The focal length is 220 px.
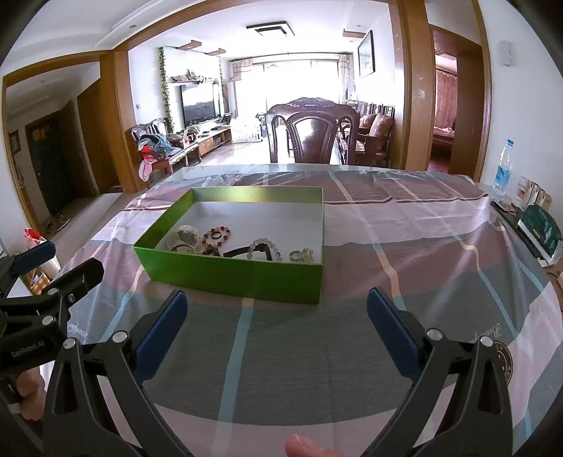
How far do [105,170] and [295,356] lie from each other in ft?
13.96

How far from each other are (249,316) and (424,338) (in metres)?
0.23

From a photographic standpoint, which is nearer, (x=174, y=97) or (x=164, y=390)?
(x=164, y=390)

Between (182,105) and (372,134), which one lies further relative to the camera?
(182,105)

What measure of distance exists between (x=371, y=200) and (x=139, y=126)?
11.296ft

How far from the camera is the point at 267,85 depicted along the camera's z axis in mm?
4972

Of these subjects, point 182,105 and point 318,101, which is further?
point 182,105

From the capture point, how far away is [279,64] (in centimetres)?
464.1

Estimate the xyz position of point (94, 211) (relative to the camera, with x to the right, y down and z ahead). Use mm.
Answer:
(-2853, -270, 2468)

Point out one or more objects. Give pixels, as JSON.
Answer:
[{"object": "green packet", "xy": [540, 233]}, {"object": "bead bracelet", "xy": [217, 234]}, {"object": "water bottle", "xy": [502, 168]}]

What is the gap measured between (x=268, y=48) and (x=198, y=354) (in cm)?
612.2

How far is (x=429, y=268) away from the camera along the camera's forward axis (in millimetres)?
292

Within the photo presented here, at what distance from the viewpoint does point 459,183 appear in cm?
56.4

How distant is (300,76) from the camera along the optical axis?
4733mm

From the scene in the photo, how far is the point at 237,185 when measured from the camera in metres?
0.61

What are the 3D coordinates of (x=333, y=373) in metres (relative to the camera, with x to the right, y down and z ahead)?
(0.059, 0.154, 0.189)

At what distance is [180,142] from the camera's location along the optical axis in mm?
3041

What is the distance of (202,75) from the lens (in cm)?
387.6
